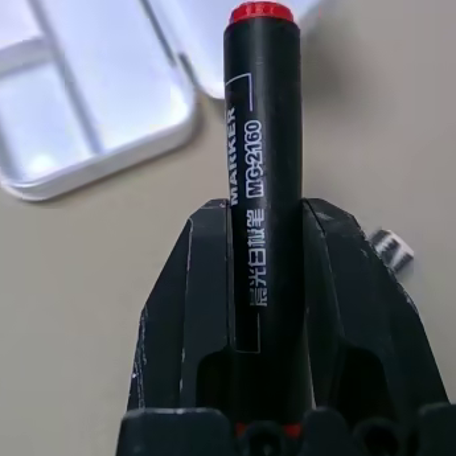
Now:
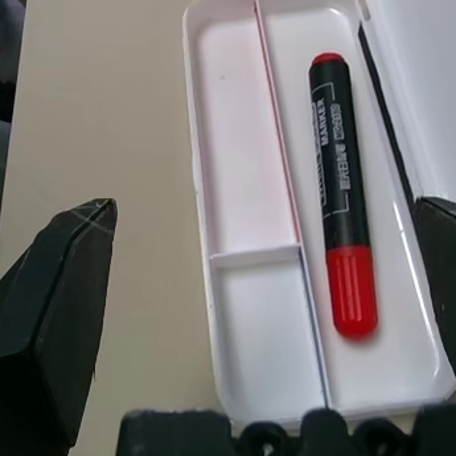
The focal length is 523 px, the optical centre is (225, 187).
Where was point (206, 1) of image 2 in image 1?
out of view
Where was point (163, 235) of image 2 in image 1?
out of view
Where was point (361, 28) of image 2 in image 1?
out of view
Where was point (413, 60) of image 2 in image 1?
out of view
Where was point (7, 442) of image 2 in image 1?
on the gripper
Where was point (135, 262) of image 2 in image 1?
out of view
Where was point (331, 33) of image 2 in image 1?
out of view
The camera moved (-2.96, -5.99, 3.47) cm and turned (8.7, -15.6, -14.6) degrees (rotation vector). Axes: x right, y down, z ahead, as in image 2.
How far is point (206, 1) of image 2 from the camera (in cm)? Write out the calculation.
Same point in image 1: out of view, so can't triangulate
Estimated depth ~ 26.3 cm
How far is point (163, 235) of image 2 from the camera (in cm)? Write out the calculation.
Same point in image 1: out of view, so can't triangulate
Estimated depth ~ 22.0 cm
